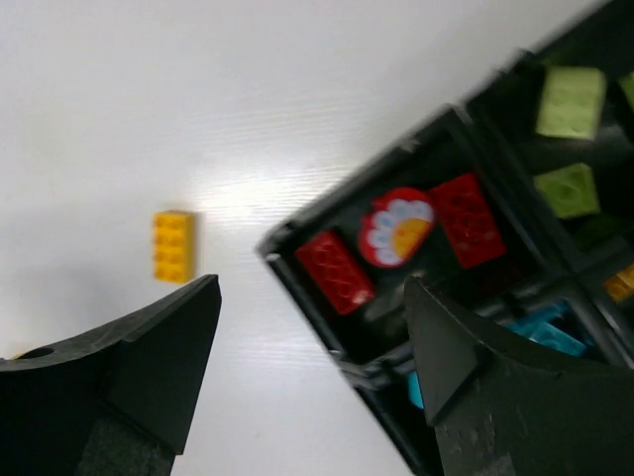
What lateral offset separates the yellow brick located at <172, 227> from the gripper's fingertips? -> Best guess: 0.134m left.
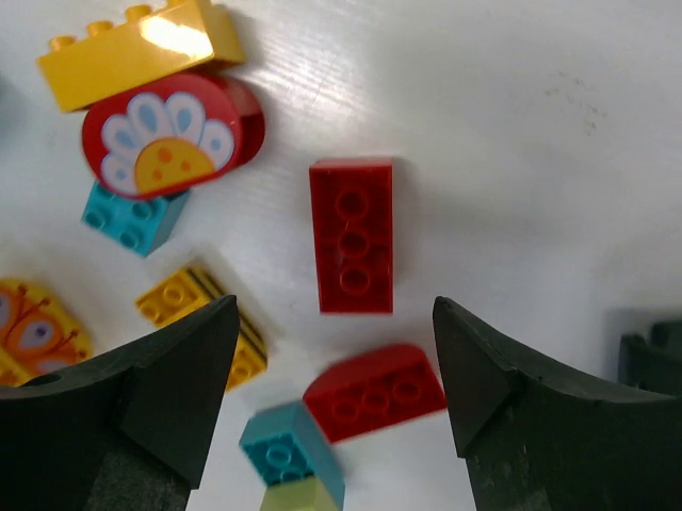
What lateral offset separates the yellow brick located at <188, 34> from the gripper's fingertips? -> Best guess: 0.048m left.
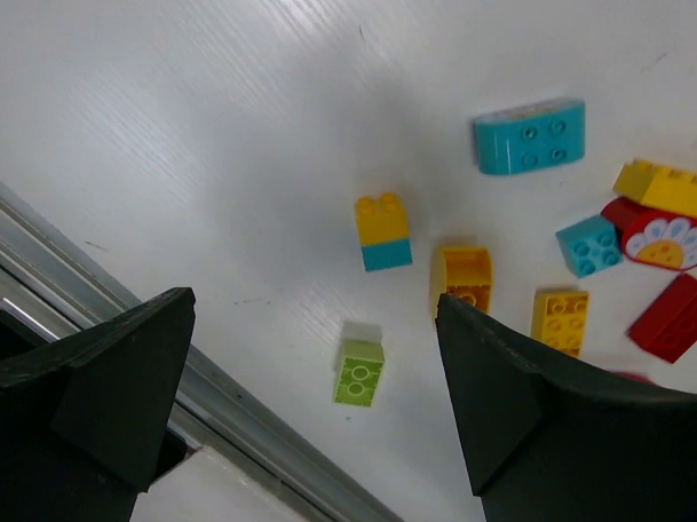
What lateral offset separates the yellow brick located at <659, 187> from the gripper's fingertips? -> Best guess: 0.209m right.
